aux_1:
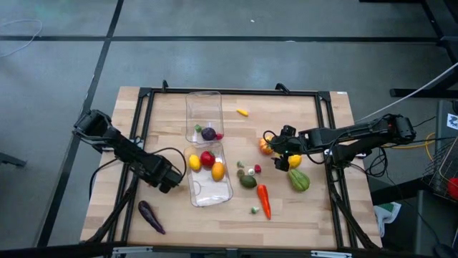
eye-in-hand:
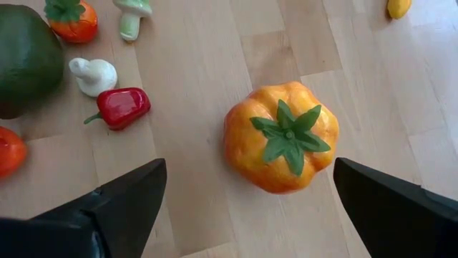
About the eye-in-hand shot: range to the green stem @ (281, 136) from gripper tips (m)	0.046
